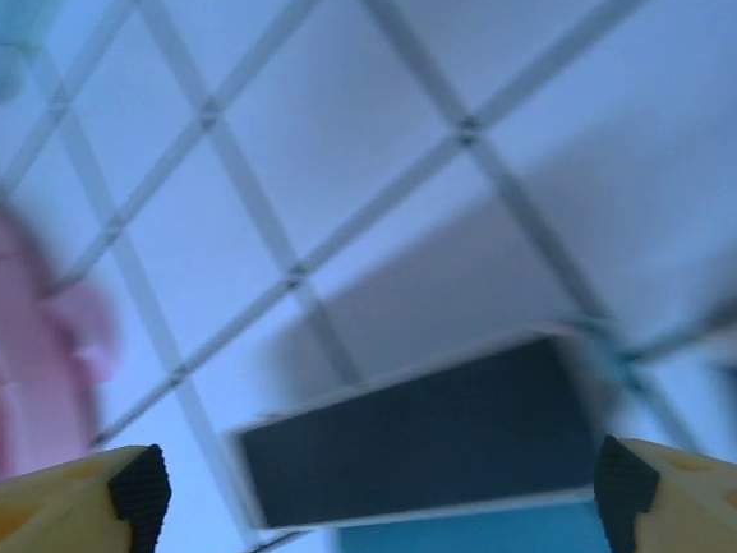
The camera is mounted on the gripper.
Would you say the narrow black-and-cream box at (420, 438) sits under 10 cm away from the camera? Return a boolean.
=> false
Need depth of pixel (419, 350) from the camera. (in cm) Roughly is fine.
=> ~20 cm
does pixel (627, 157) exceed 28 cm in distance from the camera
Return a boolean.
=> false
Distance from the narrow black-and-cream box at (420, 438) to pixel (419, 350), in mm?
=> ~66 mm
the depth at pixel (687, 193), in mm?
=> ~157 mm
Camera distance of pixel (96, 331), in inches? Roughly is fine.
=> ~12 in
